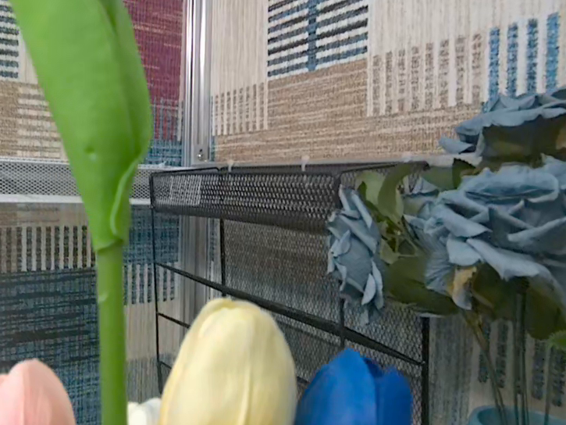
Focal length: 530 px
Prompt: What distance separates the point at <56, 4> from the camera? Roughly is fine. Tell me briefly.
Response: Estimated at 3 in.

Prompt: Quick sanity check: the point at <396, 29> more than 50 in out from the camera? Return a boolean.
Response: False

Prompt: is the point at <383, 179> further away than 9.9 in from cam
Return a boolean.
Response: True

